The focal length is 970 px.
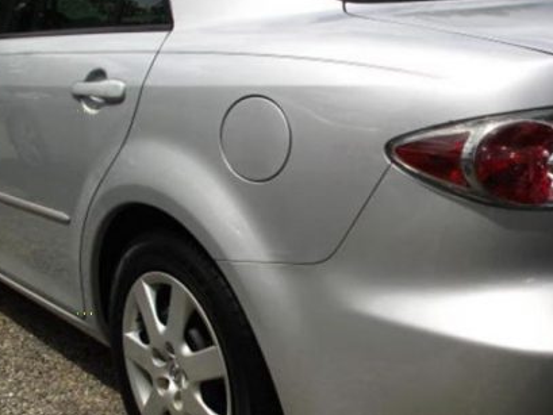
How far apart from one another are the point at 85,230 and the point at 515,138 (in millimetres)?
1401

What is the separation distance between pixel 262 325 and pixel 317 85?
522 millimetres

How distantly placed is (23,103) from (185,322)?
103cm

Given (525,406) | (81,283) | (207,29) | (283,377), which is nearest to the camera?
(525,406)

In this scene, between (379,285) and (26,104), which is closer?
(379,285)

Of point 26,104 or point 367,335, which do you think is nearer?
point 367,335

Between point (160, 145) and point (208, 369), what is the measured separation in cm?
56

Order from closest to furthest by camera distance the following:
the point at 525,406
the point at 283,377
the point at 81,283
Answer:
the point at 525,406
the point at 283,377
the point at 81,283

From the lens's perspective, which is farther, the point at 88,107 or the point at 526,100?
the point at 88,107

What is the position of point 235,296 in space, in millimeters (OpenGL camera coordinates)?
(-90, -200, -2167)

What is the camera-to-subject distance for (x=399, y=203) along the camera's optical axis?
181 centimetres

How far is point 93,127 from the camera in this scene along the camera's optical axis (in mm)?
2667

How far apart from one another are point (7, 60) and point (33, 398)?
1.10 meters

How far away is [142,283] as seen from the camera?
2.53 m

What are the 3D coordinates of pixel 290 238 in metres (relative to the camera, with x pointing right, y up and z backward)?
(0.03, -0.06, -1.99)

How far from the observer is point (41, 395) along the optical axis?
3265mm

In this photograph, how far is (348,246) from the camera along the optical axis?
189 centimetres

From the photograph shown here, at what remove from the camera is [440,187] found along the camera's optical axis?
1766mm

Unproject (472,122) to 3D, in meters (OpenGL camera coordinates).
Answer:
(0.36, 0.16, -1.75)

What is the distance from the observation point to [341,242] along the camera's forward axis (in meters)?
1.90

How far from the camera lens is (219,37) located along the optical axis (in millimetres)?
2360

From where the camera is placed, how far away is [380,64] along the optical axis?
1914mm

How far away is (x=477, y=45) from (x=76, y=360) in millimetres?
2201
